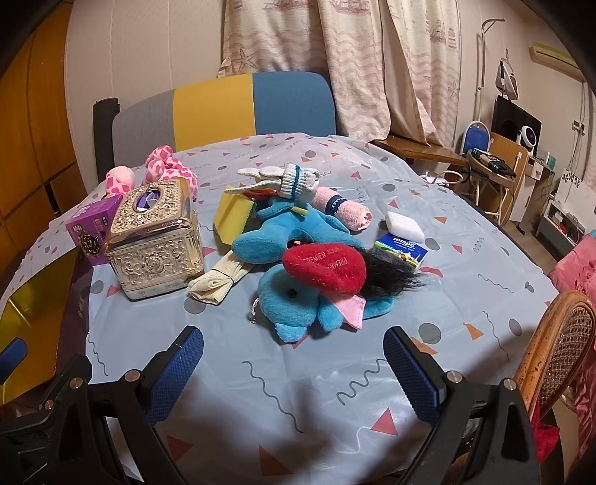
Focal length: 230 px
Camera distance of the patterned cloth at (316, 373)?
The depth is 7.7 inches.
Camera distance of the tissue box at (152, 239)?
The depth is 8.6 inches.
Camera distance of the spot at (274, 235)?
The depth is 11.1 inches.
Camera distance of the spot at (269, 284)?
The depth is 8.8 inches.
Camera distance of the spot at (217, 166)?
The depth is 25.8 inches.
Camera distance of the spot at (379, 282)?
The depth is 9.3 inches.
